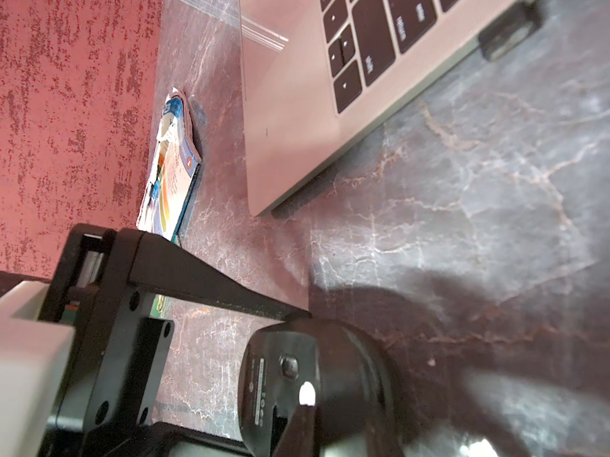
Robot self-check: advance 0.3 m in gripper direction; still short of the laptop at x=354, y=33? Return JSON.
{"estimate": false}
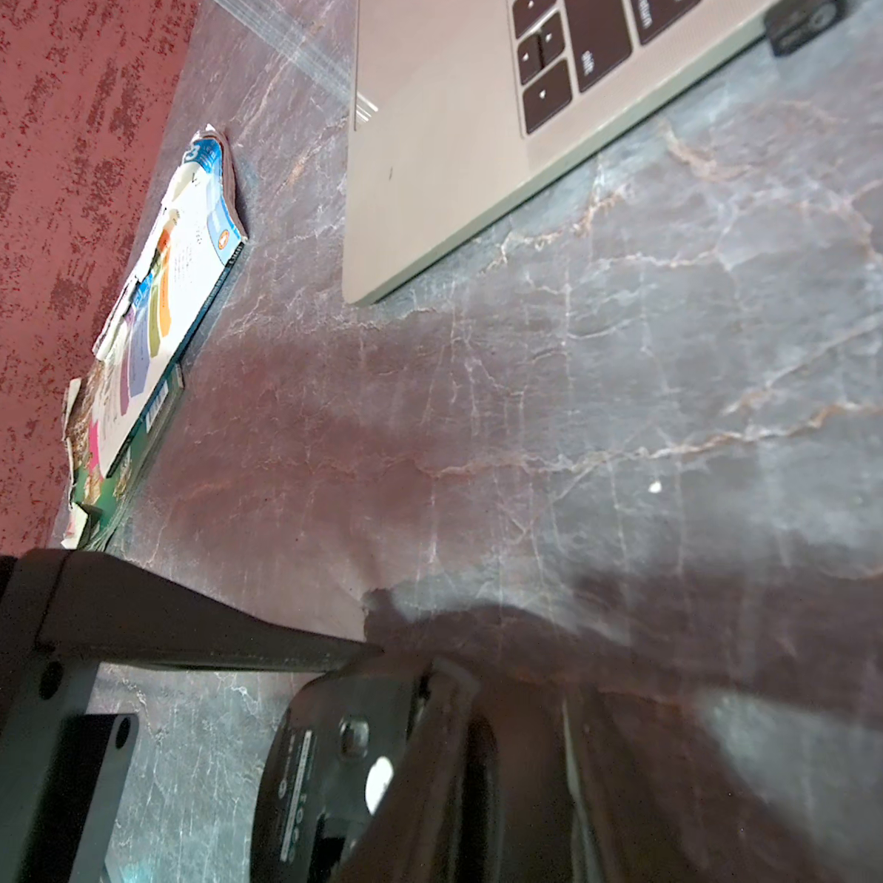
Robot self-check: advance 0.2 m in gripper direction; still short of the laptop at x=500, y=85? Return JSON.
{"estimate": false}
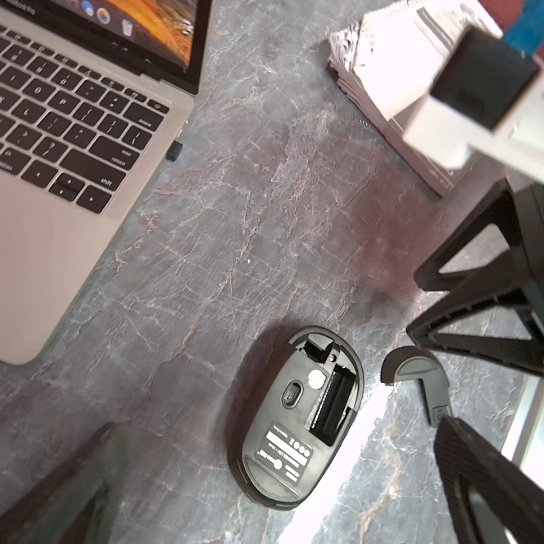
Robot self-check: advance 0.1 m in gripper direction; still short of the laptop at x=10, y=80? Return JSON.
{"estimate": true}
